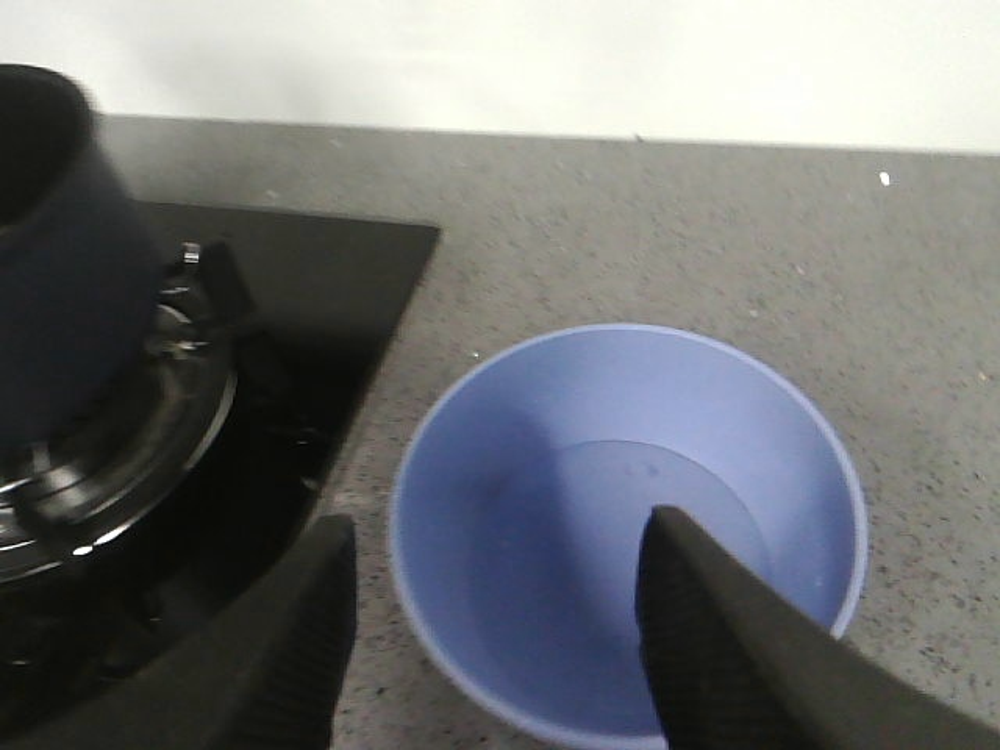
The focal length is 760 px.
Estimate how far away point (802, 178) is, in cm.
44.0
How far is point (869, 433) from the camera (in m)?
0.331
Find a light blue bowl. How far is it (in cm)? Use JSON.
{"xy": [536, 469], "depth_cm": 31.7}
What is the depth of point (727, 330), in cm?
37.6
